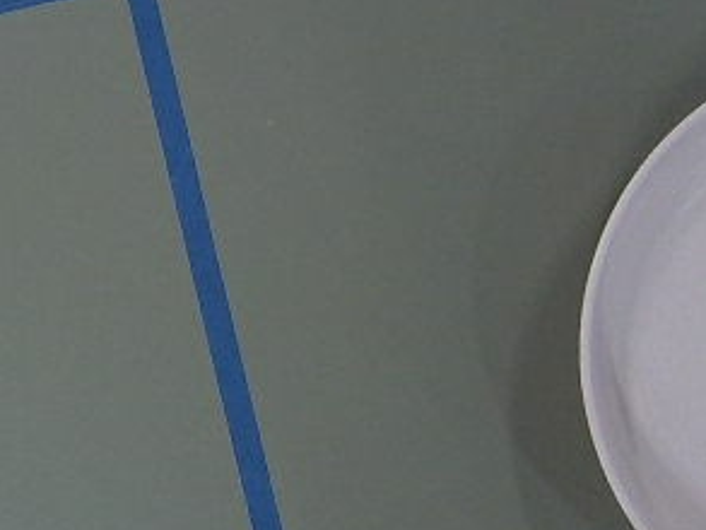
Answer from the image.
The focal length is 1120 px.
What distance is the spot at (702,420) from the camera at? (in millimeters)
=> 403 millimeters.
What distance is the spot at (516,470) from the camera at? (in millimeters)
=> 404 millimeters.
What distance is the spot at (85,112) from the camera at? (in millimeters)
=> 381 millimeters.
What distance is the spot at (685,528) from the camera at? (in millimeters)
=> 397 millimeters.
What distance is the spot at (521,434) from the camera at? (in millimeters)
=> 403 millimeters.
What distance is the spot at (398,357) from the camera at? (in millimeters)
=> 397 millimeters.
